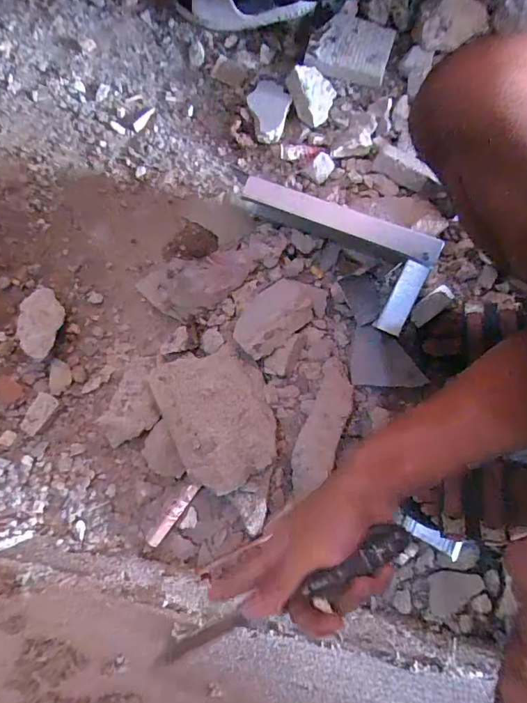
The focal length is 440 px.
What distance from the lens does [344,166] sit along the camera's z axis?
0.706 m

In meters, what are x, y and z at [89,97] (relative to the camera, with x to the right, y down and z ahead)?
(-0.318, -0.465, 0.779)

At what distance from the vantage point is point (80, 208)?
2.469 feet

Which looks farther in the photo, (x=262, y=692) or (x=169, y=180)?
(x=169, y=180)

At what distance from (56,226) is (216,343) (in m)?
0.359

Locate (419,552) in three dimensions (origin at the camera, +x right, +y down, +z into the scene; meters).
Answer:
(0.215, 0.274, 0.618)

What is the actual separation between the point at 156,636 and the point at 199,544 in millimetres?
203

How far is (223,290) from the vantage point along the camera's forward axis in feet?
2.169

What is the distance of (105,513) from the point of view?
0.661m

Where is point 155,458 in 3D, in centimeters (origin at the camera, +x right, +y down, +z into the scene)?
(-15.2, 14.8, 62.9)

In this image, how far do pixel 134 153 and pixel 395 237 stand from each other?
0.487m

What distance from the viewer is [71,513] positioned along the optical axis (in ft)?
2.150

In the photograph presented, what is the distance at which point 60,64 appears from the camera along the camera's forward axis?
0.782 meters

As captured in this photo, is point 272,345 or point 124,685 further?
point 272,345

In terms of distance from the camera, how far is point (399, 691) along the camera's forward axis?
42.8 centimetres

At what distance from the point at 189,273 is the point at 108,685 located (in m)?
0.484

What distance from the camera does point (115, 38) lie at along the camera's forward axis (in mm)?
773

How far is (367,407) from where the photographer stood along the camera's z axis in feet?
2.109

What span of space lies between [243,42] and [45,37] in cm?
37.1

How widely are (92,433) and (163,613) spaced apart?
0.966 ft

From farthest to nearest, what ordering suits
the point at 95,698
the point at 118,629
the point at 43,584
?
the point at 43,584 → the point at 118,629 → the point at 95,698

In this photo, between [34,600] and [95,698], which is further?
[34,600]

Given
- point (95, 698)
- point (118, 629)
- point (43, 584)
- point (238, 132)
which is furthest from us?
point (238, 132)
